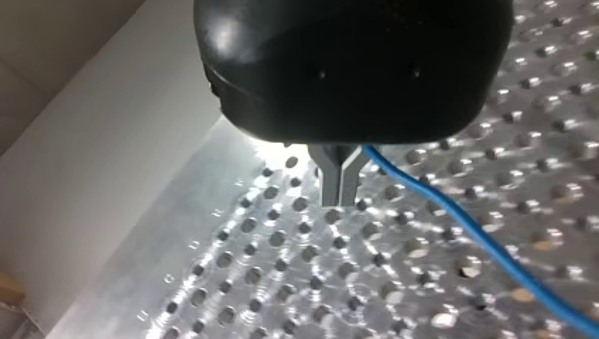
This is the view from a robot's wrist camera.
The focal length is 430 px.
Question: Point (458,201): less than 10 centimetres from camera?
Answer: No.

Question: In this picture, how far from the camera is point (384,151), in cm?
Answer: 20.2 centimetres.

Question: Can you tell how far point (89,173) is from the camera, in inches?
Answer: 62.7 inches.

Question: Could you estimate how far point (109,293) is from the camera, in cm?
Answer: 22.4 centimetres.

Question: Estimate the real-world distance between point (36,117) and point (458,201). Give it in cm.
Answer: 232.6 centimetres.

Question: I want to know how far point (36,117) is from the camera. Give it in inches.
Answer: 80.7 inches.

